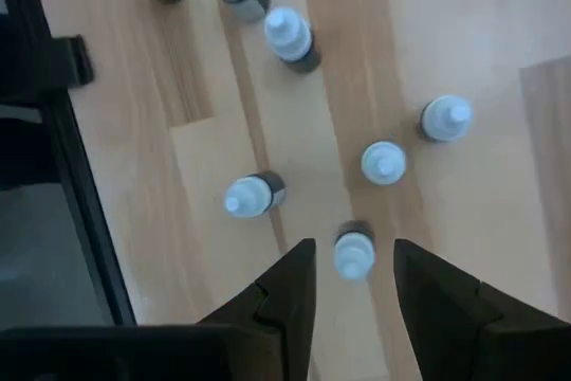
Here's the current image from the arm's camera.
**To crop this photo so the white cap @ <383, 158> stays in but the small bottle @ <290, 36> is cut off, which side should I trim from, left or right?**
Left

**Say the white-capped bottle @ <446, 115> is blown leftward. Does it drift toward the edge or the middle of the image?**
The middle

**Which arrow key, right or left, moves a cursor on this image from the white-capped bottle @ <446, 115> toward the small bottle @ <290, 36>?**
Left

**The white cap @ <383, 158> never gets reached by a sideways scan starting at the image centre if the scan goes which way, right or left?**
Left

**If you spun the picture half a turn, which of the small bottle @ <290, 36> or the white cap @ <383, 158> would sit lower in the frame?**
The small bottle

